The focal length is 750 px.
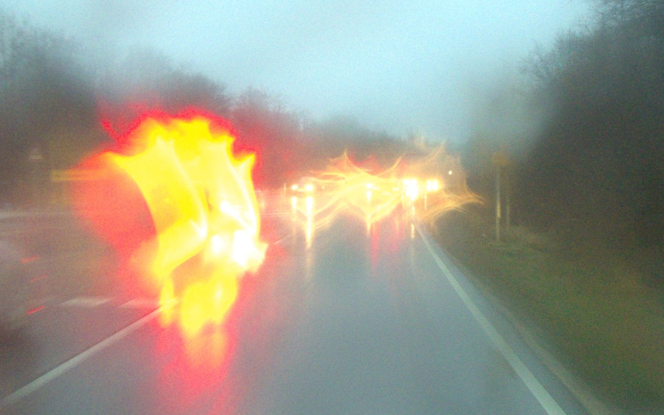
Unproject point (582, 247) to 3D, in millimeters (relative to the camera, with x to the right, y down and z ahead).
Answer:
(6692, 1019, 19664)

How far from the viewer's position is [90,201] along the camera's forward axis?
33.1m

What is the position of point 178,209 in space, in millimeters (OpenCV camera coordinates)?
(-3576, 32, 17768)

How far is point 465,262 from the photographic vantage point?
14.8 metres

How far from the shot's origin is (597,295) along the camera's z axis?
10112 millimetres

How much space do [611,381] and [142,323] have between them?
4.80m

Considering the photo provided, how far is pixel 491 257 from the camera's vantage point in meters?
15.4

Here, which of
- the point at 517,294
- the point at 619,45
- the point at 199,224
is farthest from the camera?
the point at 619,45

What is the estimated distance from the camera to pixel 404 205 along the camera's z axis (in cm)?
4157

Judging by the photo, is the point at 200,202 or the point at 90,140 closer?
the point at 200,202

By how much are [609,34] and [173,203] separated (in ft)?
51.4

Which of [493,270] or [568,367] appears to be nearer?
[568,367]

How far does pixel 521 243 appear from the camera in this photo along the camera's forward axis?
2099cm

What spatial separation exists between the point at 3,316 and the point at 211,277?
10662 millimetres

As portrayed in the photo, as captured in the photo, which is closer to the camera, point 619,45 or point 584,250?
point 584,250

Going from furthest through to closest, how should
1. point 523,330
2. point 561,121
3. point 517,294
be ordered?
point 561,121, point 517,294, point 523,330

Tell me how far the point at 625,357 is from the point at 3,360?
216 inches

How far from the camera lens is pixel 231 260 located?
17.7m

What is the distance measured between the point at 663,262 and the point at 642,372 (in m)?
10.7

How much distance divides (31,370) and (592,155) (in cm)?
1692

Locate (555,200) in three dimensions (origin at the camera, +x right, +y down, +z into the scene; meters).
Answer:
(8.38, -0.24, 27.65)

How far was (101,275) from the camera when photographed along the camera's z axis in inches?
1301

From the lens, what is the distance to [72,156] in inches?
1299
